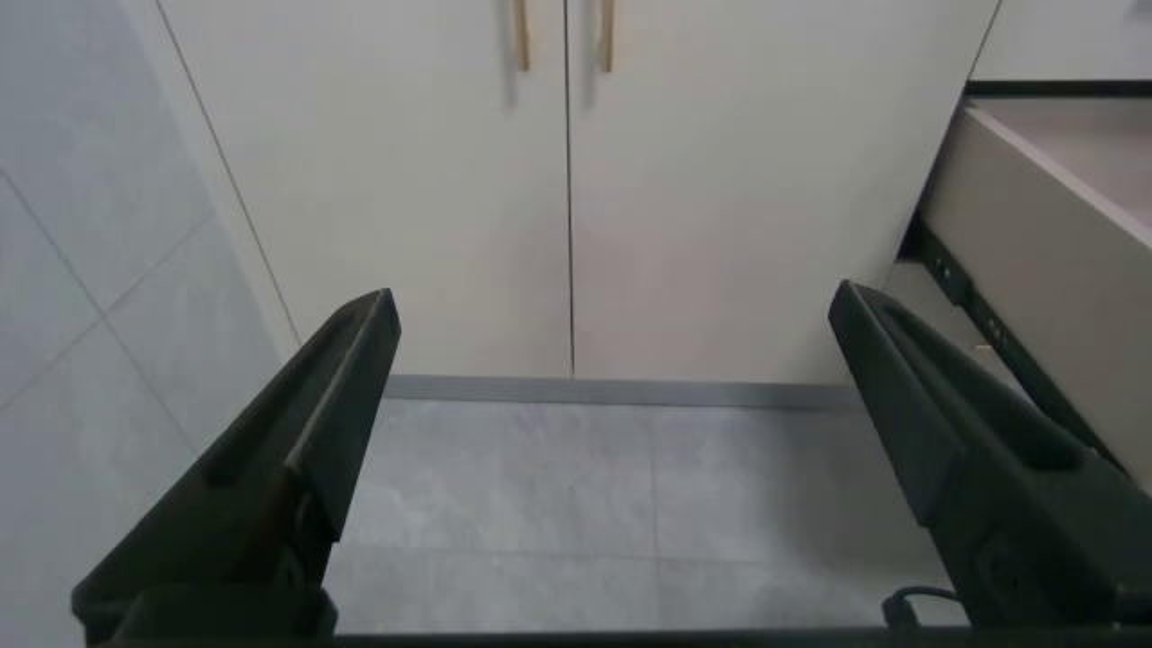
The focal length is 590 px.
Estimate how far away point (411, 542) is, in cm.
84.9
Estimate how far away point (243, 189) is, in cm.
72.9
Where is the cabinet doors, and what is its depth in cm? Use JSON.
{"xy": [720, 162], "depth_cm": 66.9}
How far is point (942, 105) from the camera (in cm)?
60.9
